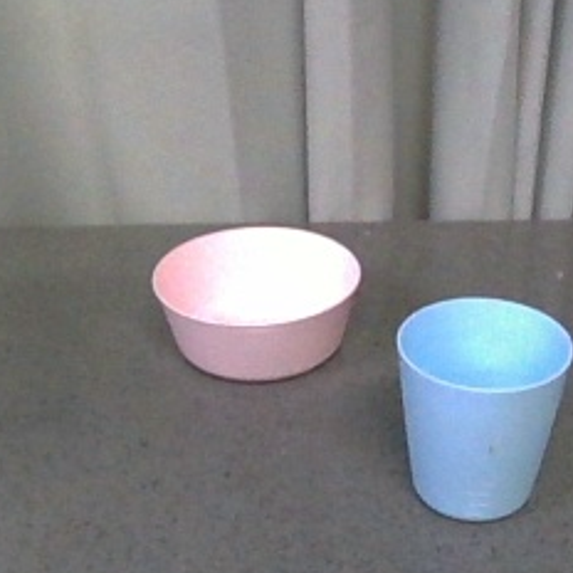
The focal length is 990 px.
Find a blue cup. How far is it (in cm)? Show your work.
Location: (485, 361)
Opposite edges: (485, 300), (485, 519)
Span in the image = 519 - 300 = 219 px
Physical span ≈ 10.4 cm
Distance from the camera = focal length · physical span / span in the image = 990 · 10.4 / 219 = 47.0 cm
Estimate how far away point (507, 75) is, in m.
0.659
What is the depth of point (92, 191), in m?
0.752
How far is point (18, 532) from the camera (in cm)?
45.3
